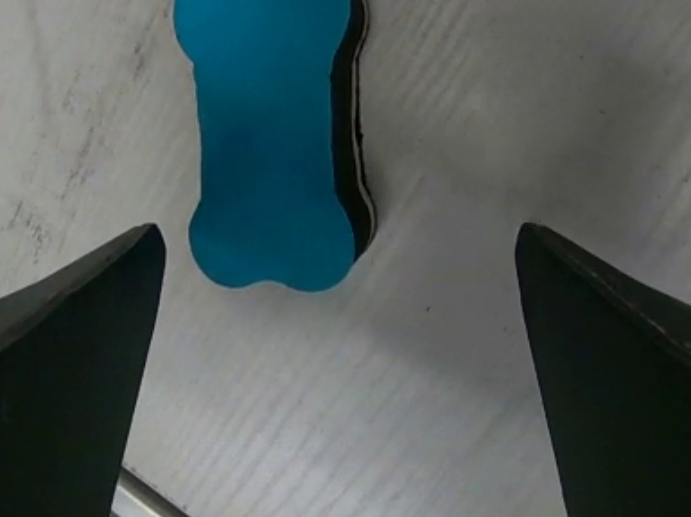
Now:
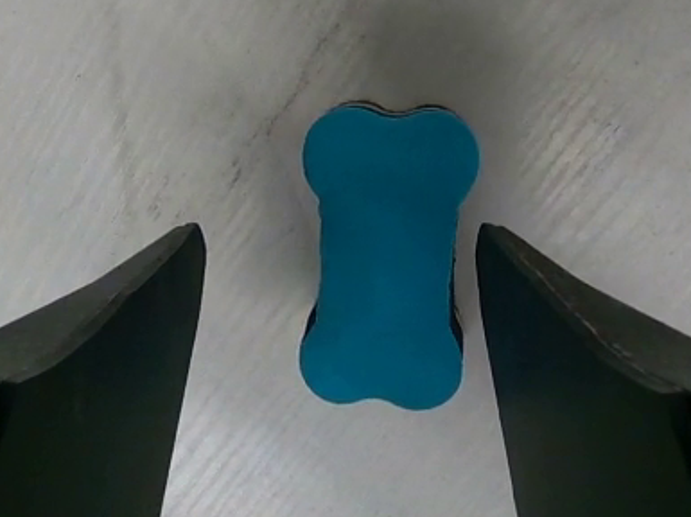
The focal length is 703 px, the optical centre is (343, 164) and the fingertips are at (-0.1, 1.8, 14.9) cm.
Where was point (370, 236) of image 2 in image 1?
[245, 99]
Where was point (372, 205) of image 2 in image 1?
[244, 65]
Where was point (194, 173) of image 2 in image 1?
[101, 64]
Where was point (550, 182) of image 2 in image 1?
[456, 38]
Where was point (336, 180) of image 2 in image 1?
[206, 42]
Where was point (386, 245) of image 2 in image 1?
[262, 107]
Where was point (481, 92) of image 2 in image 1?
out of view
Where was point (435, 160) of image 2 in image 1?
[303, 10]
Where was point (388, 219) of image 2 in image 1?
[261, 79]
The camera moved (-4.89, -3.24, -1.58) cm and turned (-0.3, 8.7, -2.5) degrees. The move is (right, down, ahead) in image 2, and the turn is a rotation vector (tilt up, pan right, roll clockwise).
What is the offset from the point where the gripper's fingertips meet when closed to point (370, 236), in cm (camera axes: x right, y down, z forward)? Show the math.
In image 1: (245, 99)
Lens distortion: small
With the camera's turn undone = (245, 99) rotated by (0.3, -8.7, 2.5) degrees = (136, 86)
Disparity in x = 136 - 370 = -234 px
Pixels from centre = 136 - 343 = -207 px
Depth = (focal length * move right - pixels from centre * move ahead) / disparity = (703 * (-4.89) - (-207) * (-1.58)) / (-234) = (-3437.67 - 327.06) / (-234) = -3764.73 / (-234) = 16.1 cm
Right of the camera = (x - centre x) * depth / focal length = (370 - 343) * 16.1 / 703 = 0.6 cm
Down from the camera = (y - centre y) * depth / focal length = (236 - 164) * 16.1 / 703 = 1.6 cm
From the fingertips = (right, down, depth) - fingertips = (0.6, 1.6, 16.1) - (-0.1, 1.8, 14.9) = (0.7, -0.2, 1.2) cm
Between the fingers? maybe
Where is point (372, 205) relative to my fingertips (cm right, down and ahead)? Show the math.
In image 1: (244, 65)
Lens distortion: small
With the camera's turn undone = (244, 65) rotated by (0.3, -8.7, 2.5) degrees = (137, 51)
Disparity in x = 137 - 372 = -235 px
Pixels from centre = 137 - 343 = -206 px
Depth = (focal length * move right - pixels from centre * move ahead) / disparity = (703 * (-4.89) - (-206) * (-1.58)) / (-235) = (-3437.67 - 325.48) / (-235) = -3763.15 / (-235) = 16.0 cm
Right of the camera = (x - centre x) * depth / focal length = (372 - 343) * 16.0 / 703 = 0.7 cm
Down from the camera = (y - centre y) * depth / focal length = (205 - 164) * 16.0 / 703 = 0.9 cm
From the fingertips = (right, down, depth) - fingertips = (0.7, 0.9, 16.0) - (-0.1, 1.8, 14.9) = (0.8, -0.9, 1.1) cm
Between the fingers? maybe
